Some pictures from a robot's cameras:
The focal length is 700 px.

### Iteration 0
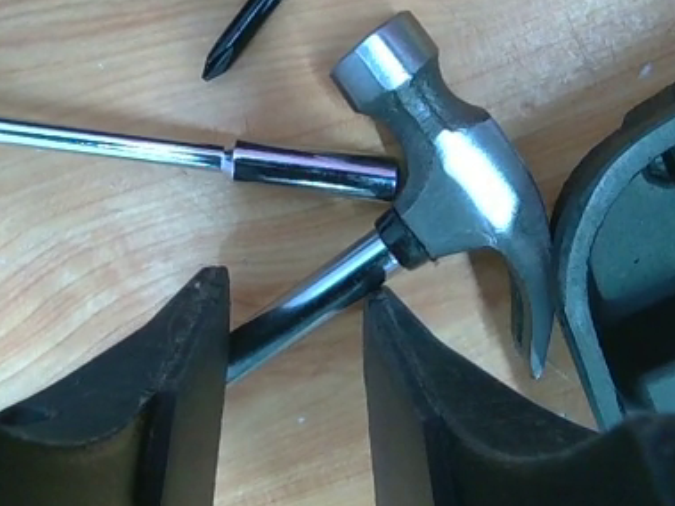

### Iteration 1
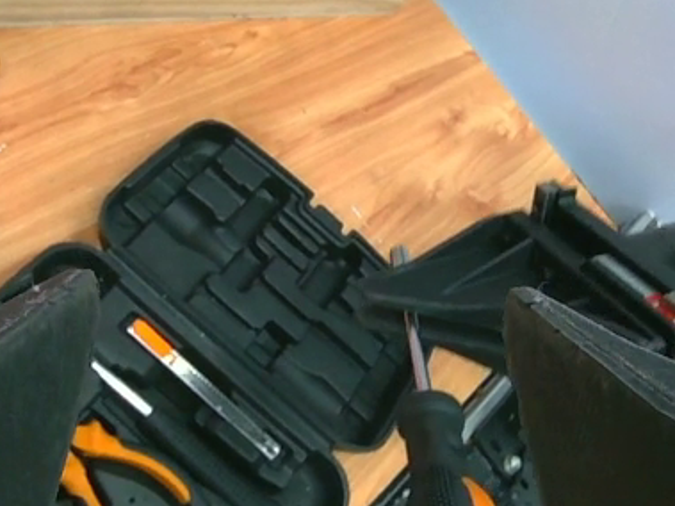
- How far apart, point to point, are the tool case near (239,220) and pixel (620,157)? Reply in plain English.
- Going straight from the tool case near (239,220) to pixel (620,157) covers 49.5 cm.
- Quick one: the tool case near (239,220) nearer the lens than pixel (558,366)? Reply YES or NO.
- NO.
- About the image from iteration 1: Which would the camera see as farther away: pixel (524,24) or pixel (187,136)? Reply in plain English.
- As for pixel (524,24) and pixel (187,136), the farther away is pixel (524,24).
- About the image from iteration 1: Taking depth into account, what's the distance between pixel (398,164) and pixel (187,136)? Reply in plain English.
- A string stretched from pixel (398,164) to pixel (187,136) would measure 22.0 cm.
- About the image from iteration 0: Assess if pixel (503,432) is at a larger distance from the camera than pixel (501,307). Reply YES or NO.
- NO.
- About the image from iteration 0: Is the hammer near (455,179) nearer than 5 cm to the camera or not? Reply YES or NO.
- NO.
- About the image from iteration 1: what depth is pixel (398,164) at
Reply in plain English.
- The range from the camera to pixel (398,164) is 65.3 cm.
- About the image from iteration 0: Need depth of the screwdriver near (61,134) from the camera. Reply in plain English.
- The camera is separated from the screwdriver near (61,134) by 14.2 cm.
